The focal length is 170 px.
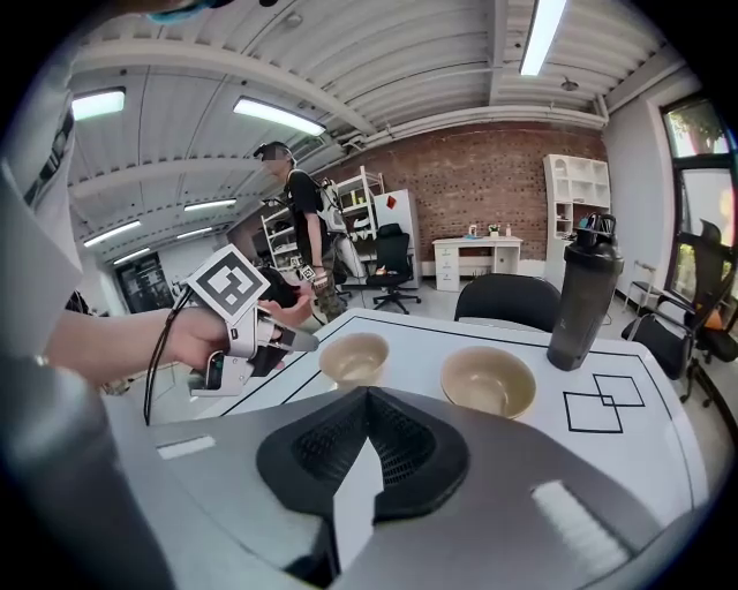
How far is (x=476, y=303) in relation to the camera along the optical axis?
2.176 feet

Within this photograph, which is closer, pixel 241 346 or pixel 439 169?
pixel 241 346

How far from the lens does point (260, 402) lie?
0.26 m

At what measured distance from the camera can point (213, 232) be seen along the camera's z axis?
14.583 ft

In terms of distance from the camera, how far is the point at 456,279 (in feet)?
7.87

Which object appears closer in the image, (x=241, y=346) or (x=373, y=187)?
(x=241, y=346)

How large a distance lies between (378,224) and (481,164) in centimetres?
186.9

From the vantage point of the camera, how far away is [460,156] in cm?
203.3

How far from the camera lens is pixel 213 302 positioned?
137mm

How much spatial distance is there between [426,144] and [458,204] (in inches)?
44.32

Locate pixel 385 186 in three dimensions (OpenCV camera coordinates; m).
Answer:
(0.300, -2.045, 2.777)

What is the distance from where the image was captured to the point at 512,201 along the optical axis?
1.96 meters

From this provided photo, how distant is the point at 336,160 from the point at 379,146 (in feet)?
2.88

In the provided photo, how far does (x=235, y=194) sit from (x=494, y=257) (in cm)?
556.9

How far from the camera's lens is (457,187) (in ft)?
7.46

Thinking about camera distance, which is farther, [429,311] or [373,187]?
[373,187]

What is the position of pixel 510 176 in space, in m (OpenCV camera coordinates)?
(2.088, -1.829, 1.825)

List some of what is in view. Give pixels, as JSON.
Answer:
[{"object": "black shaker bottle", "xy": [582, 288]}]
